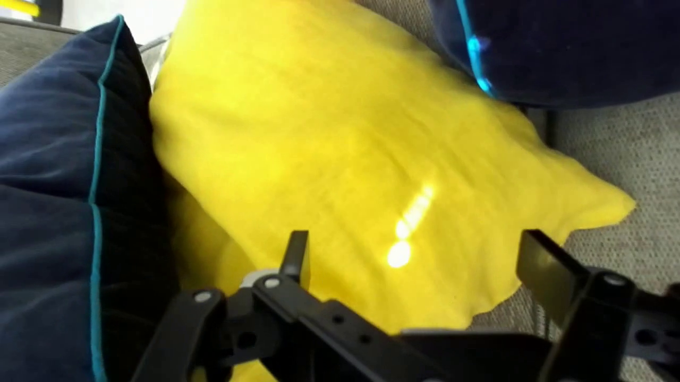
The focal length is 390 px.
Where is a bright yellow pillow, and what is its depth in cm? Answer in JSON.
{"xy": [329, 137], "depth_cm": 22.1}
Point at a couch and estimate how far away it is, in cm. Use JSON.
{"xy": [622, 138], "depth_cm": 26.7}
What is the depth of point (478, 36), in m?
0.190
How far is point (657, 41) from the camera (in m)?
0.166
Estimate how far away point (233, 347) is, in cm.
11.2
